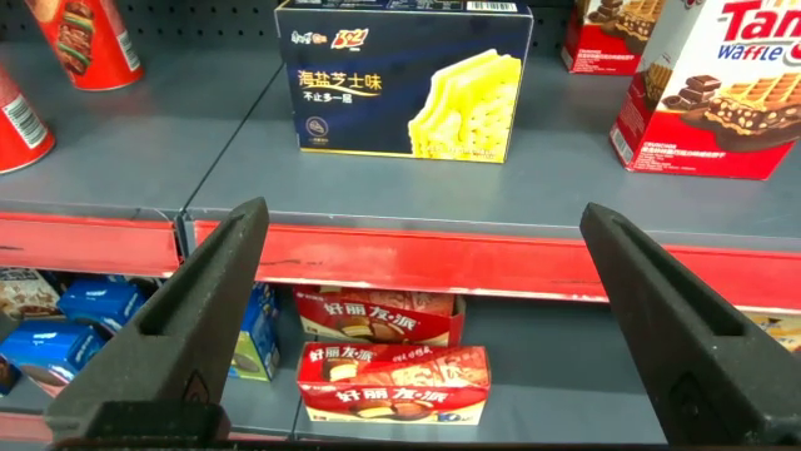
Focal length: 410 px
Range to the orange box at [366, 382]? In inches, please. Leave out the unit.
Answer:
20.1
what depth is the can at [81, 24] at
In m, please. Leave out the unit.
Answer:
0.375
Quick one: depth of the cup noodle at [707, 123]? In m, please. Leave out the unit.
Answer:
0.279
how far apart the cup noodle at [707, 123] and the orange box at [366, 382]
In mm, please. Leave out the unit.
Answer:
433
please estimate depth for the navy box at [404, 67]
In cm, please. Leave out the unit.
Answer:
27.4
